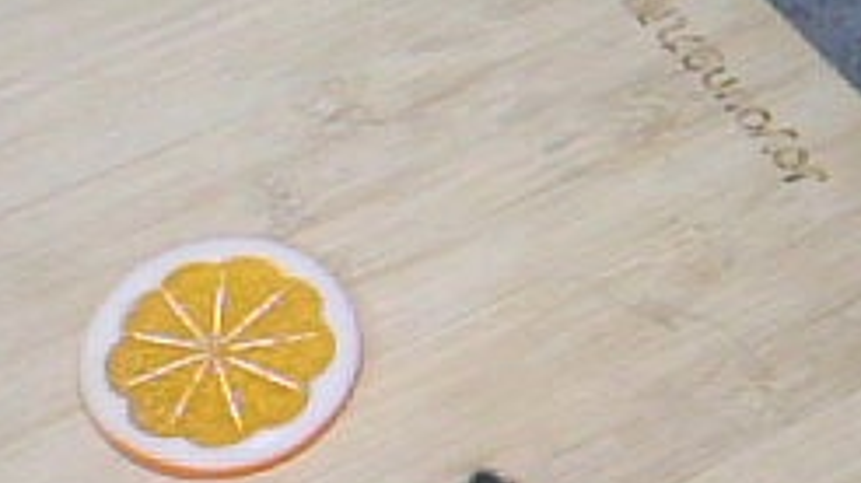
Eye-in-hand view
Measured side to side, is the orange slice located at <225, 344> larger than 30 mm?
Yes
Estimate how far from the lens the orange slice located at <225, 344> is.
~351 mm
